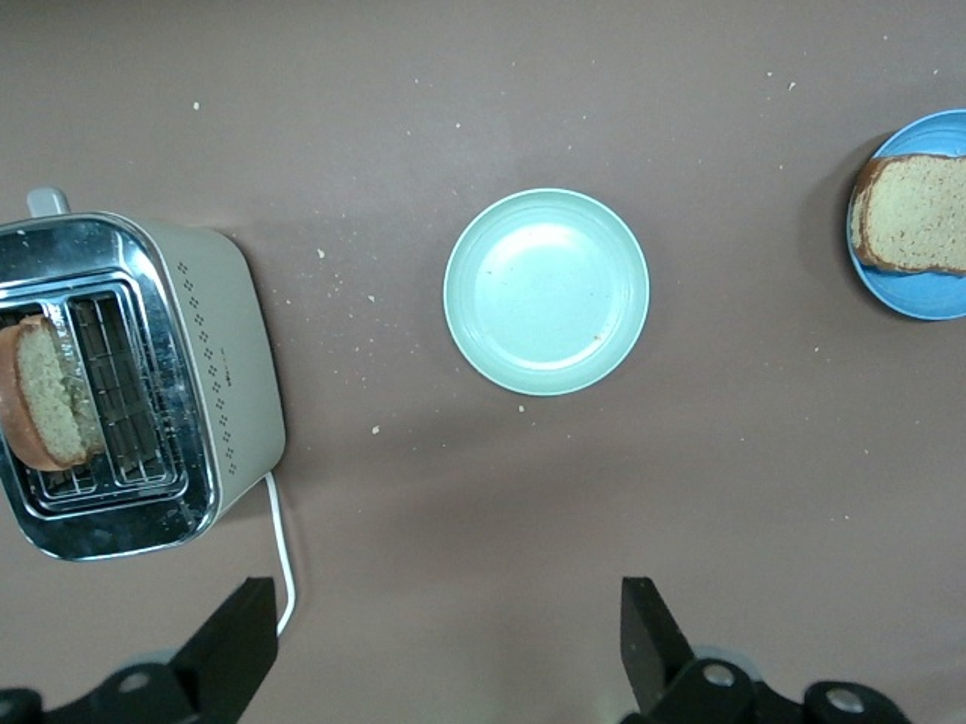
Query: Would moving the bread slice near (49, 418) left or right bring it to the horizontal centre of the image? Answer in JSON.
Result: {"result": "right"}
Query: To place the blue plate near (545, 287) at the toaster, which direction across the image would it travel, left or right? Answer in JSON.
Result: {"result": "left"}
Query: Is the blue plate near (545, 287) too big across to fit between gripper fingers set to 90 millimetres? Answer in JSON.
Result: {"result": true}
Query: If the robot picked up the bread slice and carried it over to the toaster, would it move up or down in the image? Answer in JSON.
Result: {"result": "up"}
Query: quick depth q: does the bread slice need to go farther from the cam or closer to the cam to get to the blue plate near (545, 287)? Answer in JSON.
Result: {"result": "farther"}
